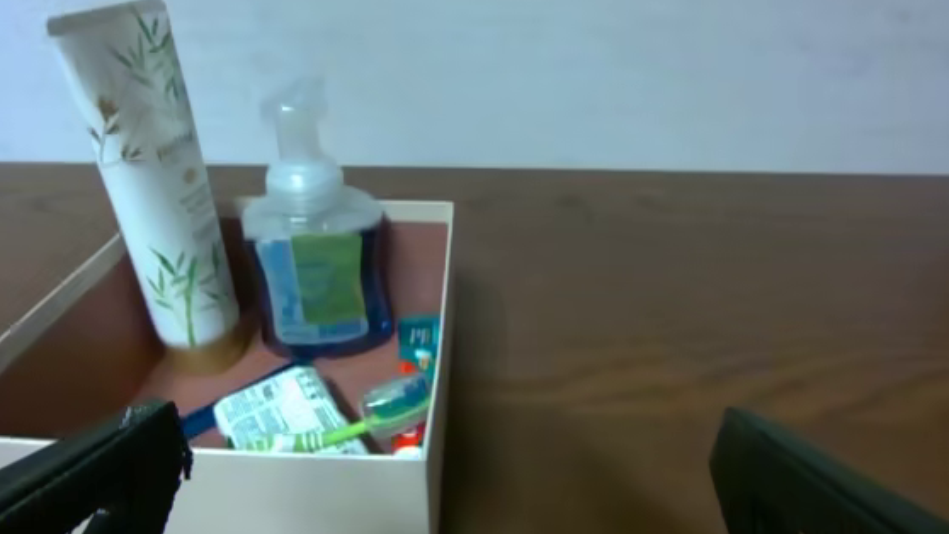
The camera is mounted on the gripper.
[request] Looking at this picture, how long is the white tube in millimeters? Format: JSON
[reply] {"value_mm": 182}
